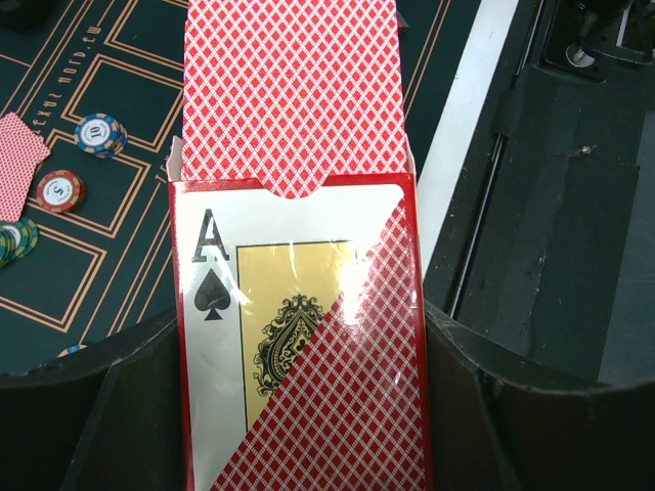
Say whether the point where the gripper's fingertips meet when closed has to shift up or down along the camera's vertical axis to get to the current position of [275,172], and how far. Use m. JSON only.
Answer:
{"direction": "up", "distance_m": 0.037}

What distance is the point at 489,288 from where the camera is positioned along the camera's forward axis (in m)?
0.368

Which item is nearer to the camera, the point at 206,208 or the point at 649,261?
the point at 206,208

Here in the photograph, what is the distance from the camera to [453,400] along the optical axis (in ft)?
0.274

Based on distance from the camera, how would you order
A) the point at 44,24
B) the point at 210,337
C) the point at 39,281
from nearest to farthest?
the point at 210,337 → the point at 39,281 → the point at 44,24

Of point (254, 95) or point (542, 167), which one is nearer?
point (254, 95)

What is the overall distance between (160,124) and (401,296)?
0.370 m

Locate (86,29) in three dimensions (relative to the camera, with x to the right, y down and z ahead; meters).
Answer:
(-0.251, -0.232, 0.418)

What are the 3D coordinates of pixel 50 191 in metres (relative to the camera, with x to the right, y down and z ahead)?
(-0.252, -0.054, 0.365)

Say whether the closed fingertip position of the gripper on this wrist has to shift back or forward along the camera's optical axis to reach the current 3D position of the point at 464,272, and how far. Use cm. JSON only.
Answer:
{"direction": "forward", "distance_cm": 22.5}

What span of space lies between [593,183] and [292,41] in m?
0.388

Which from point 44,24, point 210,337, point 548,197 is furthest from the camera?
point 44,24

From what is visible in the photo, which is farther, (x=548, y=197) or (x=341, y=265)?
(x=548, y=197)

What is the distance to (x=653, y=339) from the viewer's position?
0.360 meters

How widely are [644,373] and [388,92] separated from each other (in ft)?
1.277

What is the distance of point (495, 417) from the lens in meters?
0.063

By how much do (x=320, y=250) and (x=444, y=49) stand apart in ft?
1.320

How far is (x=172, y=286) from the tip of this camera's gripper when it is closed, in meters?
0.251

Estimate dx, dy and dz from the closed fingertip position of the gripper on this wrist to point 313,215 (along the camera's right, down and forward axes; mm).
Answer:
(2, -26, -45)

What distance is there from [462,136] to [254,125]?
1.125ft

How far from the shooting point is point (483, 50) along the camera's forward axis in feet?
1.395

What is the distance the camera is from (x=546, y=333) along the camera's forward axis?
359mm

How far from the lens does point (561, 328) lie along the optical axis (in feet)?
1.183

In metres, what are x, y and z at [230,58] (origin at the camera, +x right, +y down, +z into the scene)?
(-0.027, -0.054, 0.112)

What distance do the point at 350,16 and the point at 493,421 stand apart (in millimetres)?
113

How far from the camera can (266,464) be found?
10.0 centimetres

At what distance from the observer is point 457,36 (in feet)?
1.397
